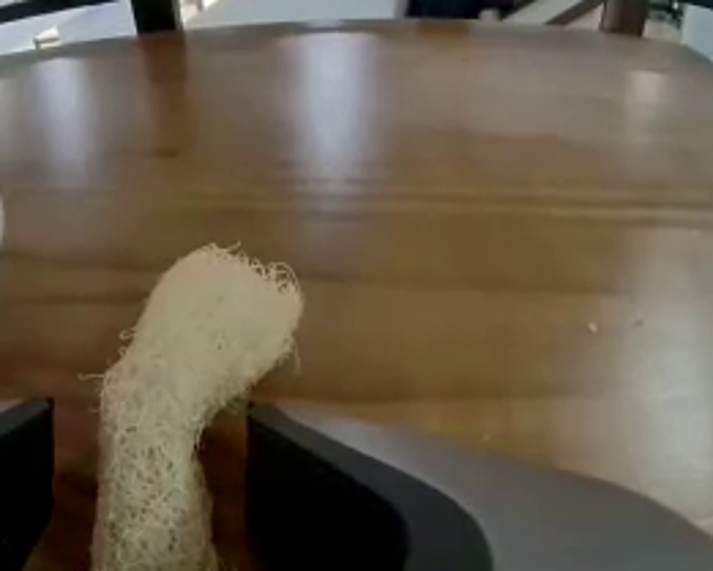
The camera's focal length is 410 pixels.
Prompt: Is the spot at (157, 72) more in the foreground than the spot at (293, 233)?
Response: no

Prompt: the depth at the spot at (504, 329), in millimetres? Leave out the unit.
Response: 148

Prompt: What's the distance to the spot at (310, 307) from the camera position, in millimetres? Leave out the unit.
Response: 143

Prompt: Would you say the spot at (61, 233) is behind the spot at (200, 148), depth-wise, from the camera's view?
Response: no

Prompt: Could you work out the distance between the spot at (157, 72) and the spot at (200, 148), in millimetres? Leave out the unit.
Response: 149

